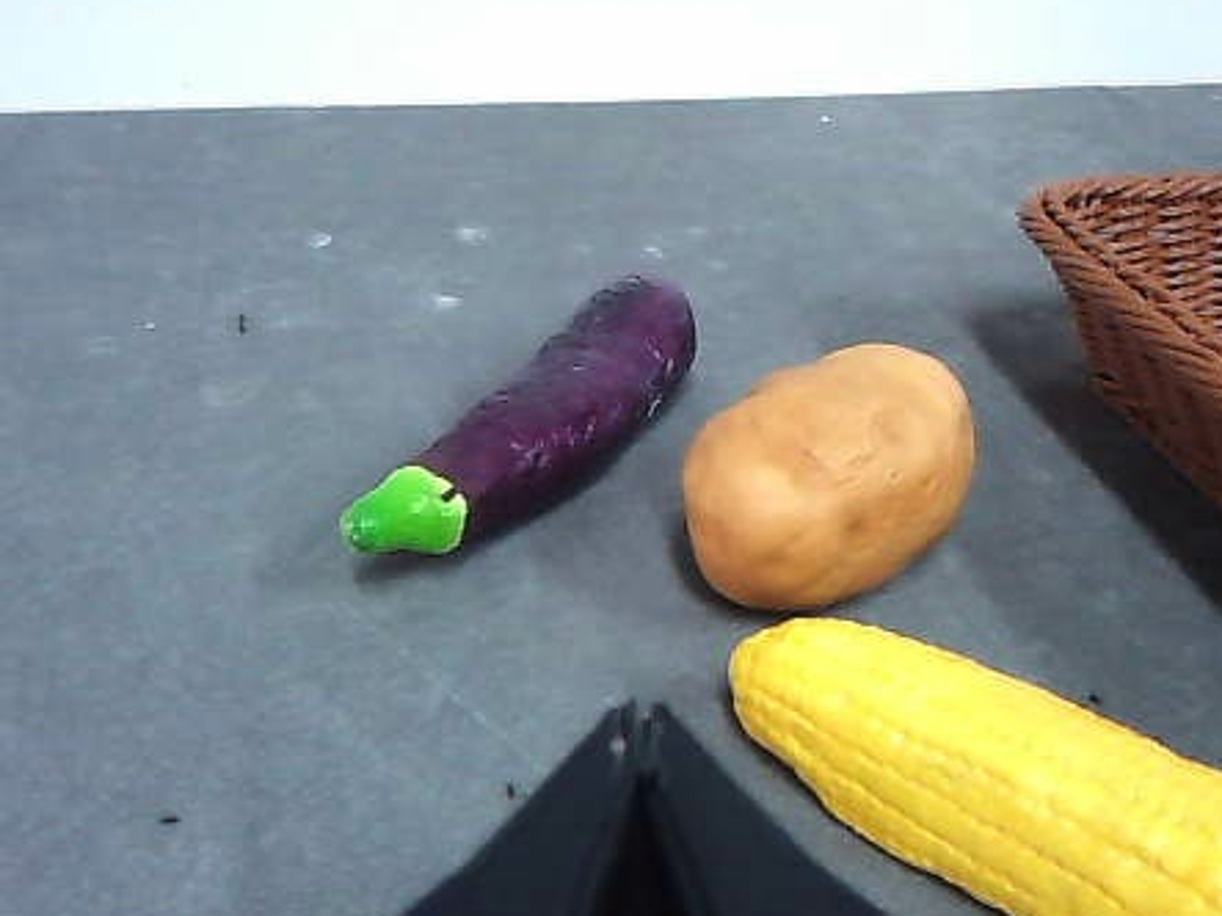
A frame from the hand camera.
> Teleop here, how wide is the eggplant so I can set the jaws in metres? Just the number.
0.037
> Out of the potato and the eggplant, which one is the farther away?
eggplant
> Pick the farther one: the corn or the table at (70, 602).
table
